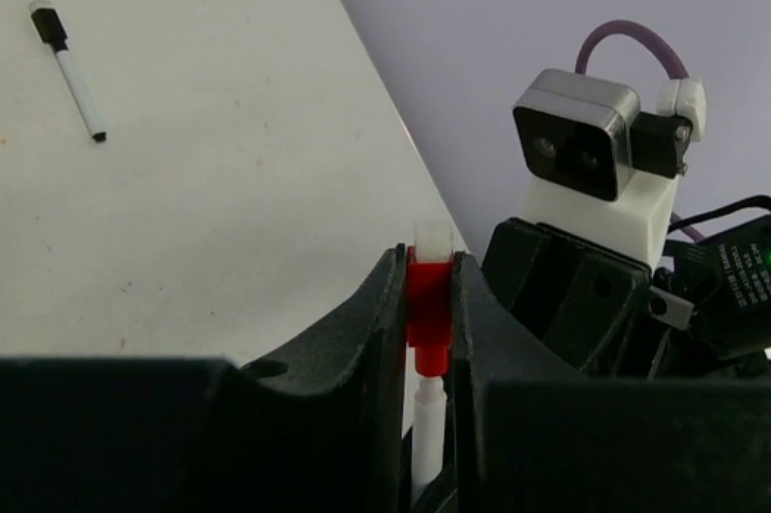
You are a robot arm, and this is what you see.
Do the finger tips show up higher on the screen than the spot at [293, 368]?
Yes.

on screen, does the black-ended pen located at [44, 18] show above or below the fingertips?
Above.

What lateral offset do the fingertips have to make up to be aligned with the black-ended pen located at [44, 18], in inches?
Left: 11.8 inches.

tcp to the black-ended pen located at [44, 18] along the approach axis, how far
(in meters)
Roughly 0.278 meters.

